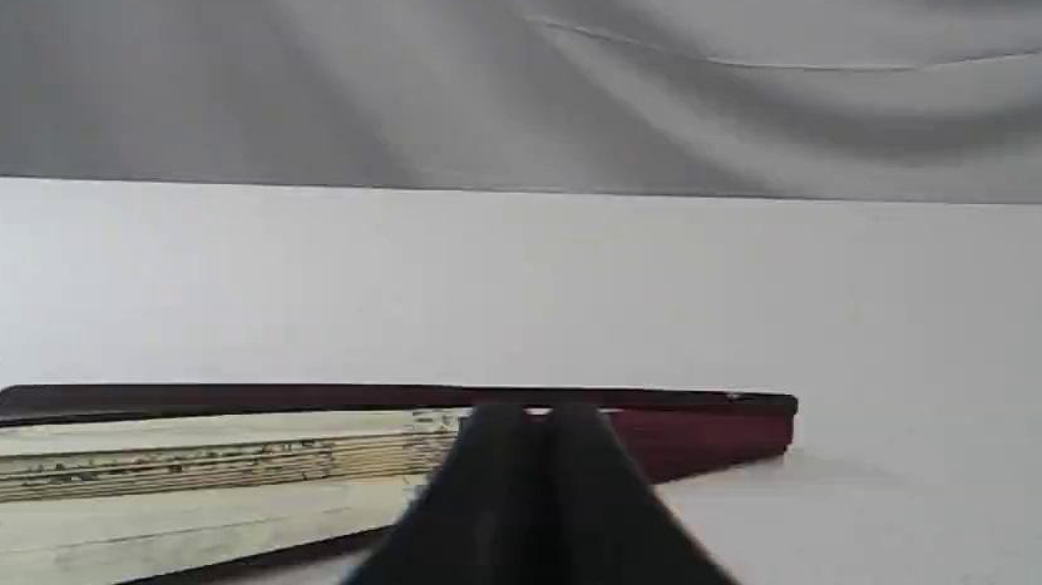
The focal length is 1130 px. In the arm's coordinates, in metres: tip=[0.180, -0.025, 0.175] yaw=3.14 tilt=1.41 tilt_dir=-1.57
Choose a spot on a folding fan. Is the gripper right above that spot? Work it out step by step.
Folding fan: at (159, 489)
Spot straight below the gripper: below the picture
Offset right in the picture ≈ -0.132 m
Offset up in the picture ≈ 0.237 m
Picture right, in the arm's axes = (cos(yaw), sin(yaw)) = (cos(3.14), sin(3.14)) = (-1.000, 0.002)
Picture up, in the arm's axes = (-sin(yaw), cos(yaw)) = (-0.002, -1.000)
Move = offset right * picture right + offset up * picture up = -0.132 * (-1.000, 0.002) + 0.237 * (-0.002, -1.000) = (0.132, -0.237) m
Target = tip + move = (0.180, -0.025) + (0.132, -0.237) = (0.312, -0.262) m
Length of the move = sqrt(0.132^2 + (-0.237)^2) = 0.271 m
Lined up (within 0.02 m)? 0.271 >= 0.02, so no
